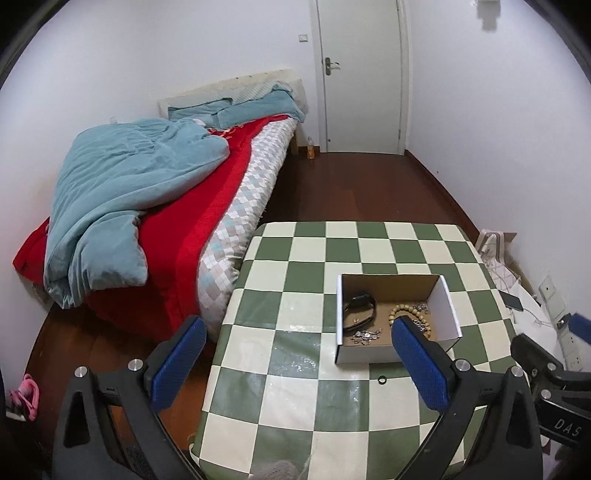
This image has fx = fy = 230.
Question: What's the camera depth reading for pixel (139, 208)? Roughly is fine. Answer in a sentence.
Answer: From the viewpoint of this photo, pixel (139, 208) is 518 millimeters away.

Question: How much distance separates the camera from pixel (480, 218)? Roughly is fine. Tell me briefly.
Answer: The image puts pixel (480, 218) at a depth of 1027 millimeters.

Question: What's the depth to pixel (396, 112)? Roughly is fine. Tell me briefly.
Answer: The distance between the lens and pixel (396, 112) is 1861 millimeters.

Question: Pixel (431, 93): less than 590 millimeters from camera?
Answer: No

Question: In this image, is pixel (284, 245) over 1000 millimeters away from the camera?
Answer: No

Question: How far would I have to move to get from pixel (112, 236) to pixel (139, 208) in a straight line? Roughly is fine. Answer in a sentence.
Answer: The real-world distance between pixel (112, 236) and pixel (139, 208) is approximately 156 millimeters.

